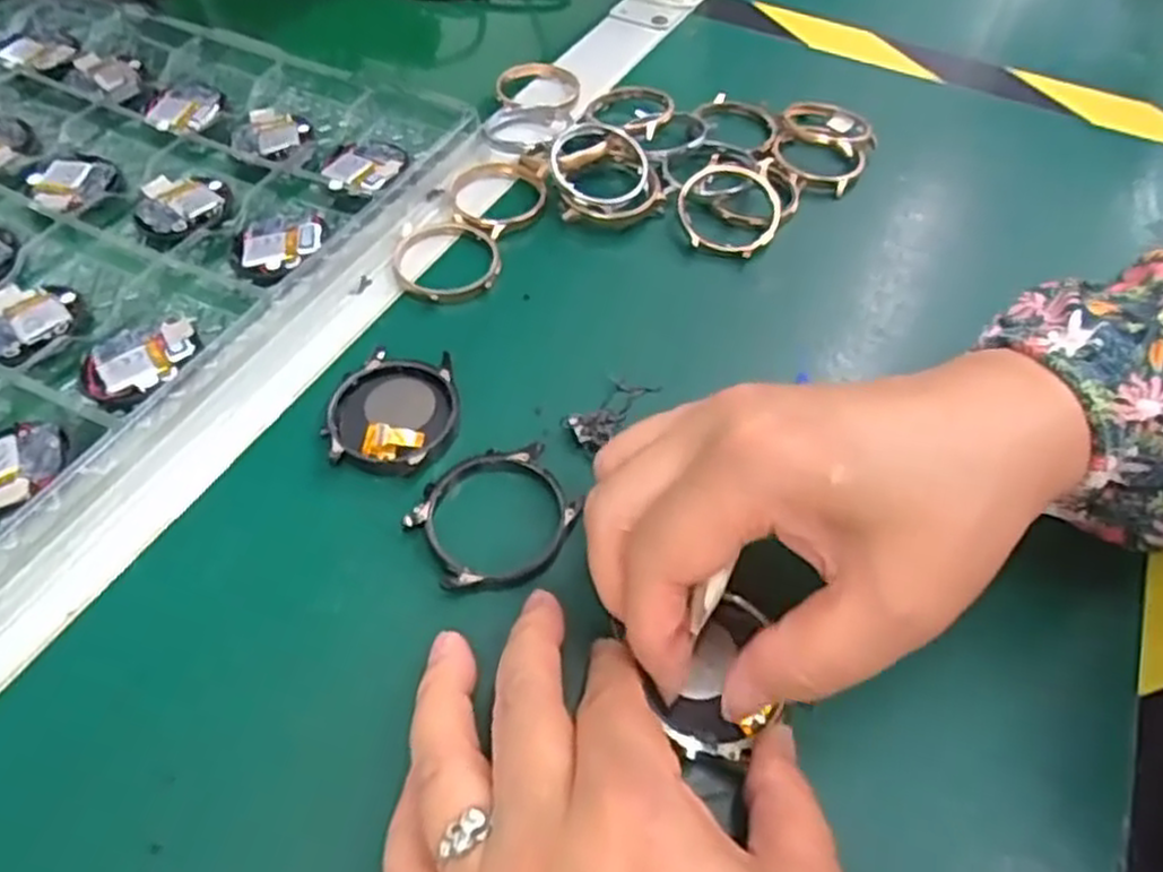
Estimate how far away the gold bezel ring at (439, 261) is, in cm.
35.6
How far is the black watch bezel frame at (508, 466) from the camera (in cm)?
27.0
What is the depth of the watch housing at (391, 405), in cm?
29.5
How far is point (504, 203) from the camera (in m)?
0.380
